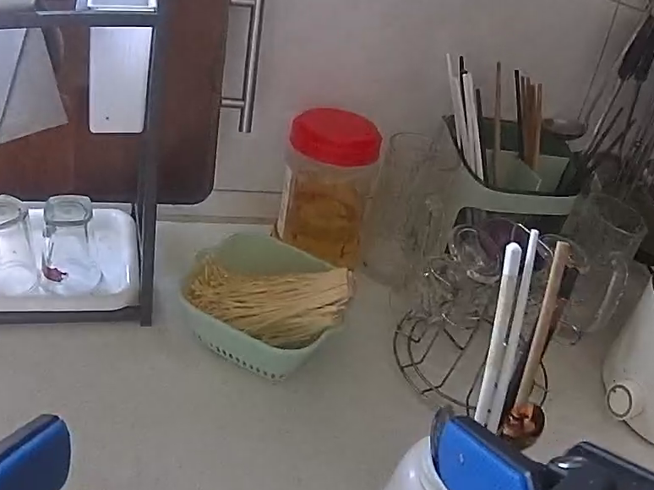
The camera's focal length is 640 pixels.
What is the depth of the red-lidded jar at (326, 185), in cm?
66.9
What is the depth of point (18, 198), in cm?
59.1
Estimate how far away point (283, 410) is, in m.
0.553
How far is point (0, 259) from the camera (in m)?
0.603
